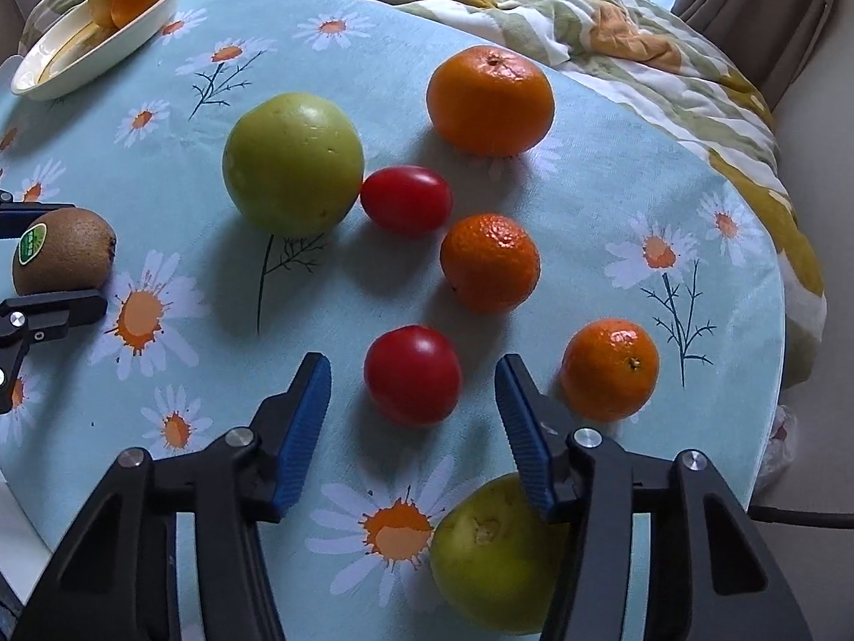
Is the red tomato at [410, 365] small enough across to fit a 1 centimeter opening?
No
Along the viewing direction, how far away is the green apple at [292, 157] in centimetres?
The camera is 11.6 centimeters from the green apple at [292, 157].
The red tomato at [410, 365] is how far from the camera in centimetres?
11.1 centimeters or so.
